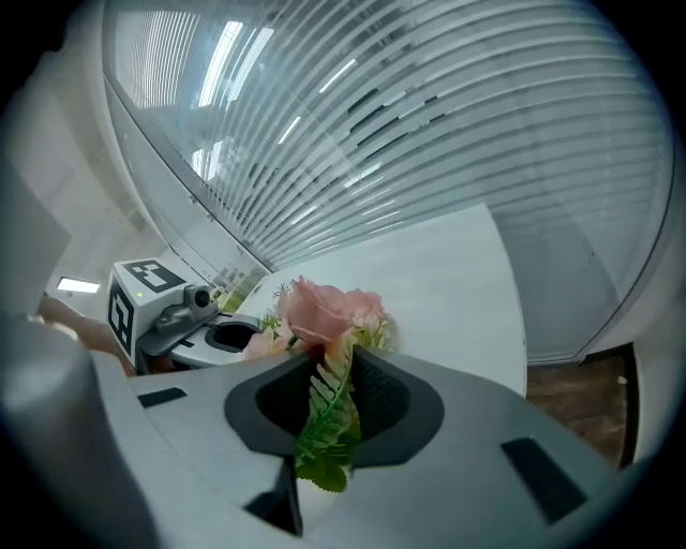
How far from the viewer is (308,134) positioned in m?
0.214

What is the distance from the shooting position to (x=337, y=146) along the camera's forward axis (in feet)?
0.704

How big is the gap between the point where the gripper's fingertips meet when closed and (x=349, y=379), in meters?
0.025

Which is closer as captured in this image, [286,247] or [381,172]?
[381,172]

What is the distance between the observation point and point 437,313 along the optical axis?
13.9cm

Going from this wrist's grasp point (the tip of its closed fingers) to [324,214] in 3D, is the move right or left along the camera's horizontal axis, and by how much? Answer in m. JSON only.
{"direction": "left", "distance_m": 0.030}

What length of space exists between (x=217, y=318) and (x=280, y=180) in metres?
0.288

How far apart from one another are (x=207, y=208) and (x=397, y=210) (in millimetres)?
648

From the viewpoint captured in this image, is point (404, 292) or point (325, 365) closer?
point (325, 365)

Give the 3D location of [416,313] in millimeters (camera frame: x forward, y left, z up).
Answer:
(155, -77, -45)

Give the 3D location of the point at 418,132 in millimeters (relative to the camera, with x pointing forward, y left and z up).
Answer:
(159, -98, 175)

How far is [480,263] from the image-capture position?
13.5 centimetres

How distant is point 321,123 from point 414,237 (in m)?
0.225

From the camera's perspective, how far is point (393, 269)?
218 mm

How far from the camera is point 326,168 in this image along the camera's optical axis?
251mm

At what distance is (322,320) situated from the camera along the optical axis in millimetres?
100

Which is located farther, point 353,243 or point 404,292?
point 353,243

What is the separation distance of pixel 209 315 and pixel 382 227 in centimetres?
30.0

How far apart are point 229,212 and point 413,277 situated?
23.07 inches

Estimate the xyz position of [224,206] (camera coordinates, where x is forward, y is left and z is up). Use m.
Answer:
(0.460, 0.397, 0.214)

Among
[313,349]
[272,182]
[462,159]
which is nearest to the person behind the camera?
[313,349]

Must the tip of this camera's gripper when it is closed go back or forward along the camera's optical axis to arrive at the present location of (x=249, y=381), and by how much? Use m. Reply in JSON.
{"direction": "back", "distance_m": 0.051}

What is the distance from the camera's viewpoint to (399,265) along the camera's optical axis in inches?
8.57

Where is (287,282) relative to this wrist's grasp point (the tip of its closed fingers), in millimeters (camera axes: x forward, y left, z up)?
(361, 154, 14)

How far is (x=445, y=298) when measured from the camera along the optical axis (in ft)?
0.469

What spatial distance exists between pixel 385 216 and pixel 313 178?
0.490 feet

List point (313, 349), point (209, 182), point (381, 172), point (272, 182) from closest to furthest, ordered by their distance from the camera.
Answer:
point (313, 349) < point (381, 172) < point (272, 182) < point (209, 182)
